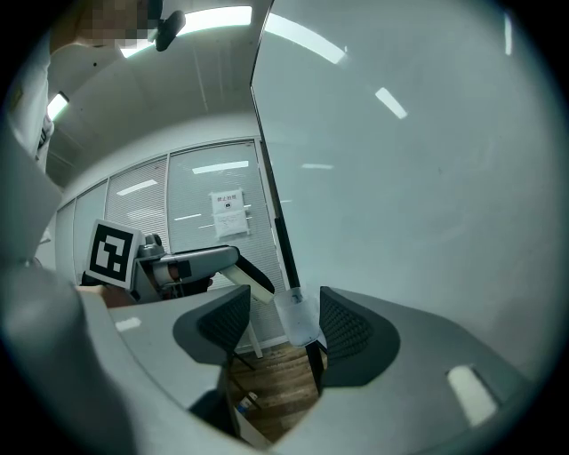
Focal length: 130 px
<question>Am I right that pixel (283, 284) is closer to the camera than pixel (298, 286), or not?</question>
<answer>No</answer>
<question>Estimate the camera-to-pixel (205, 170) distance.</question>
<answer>48.8 in</answer>
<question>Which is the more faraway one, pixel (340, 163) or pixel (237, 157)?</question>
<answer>Pixel (237, 157)</answer>
